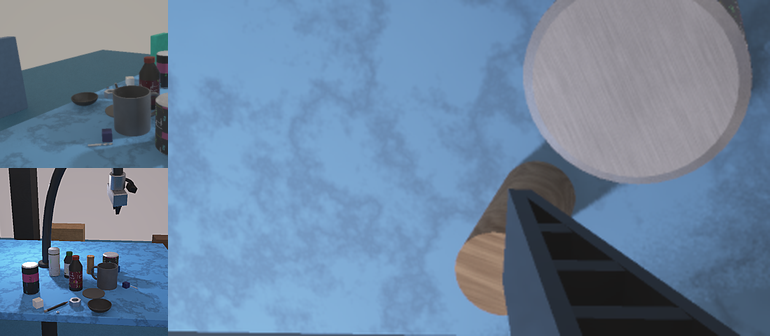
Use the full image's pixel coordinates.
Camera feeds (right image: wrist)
Query: How far forward along the gripper's pointing direction does the cylinder seen at [490, 233] sit relative to the gripper's fingertips? No need to be exact. Say it as you would aloud.
Result: twenty centimetres
Query: left or right of the gripper, the cylinder seen at [490, 233]?
Result: right
Query: Self-check: in my camera frame, up or down to aim at the cylinder seen at [490, 233]?
Result: down
